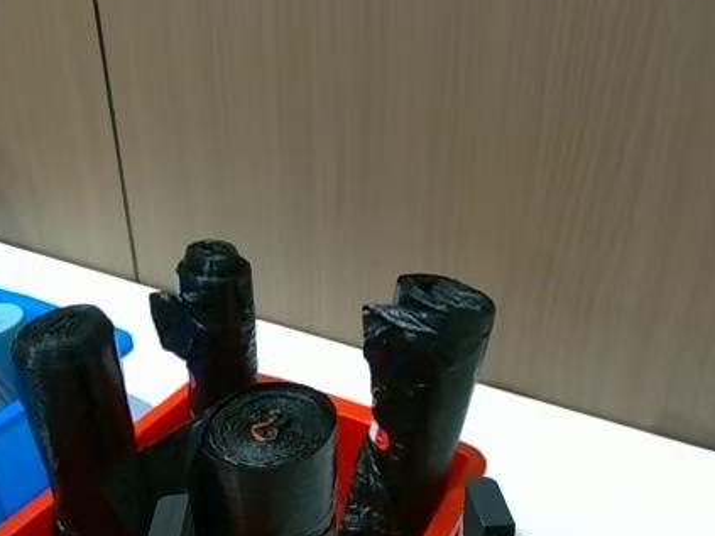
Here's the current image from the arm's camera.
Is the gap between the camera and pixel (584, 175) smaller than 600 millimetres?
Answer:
yes
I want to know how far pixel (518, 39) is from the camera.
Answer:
424 millimetres
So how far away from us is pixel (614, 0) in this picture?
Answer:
392 millimetres
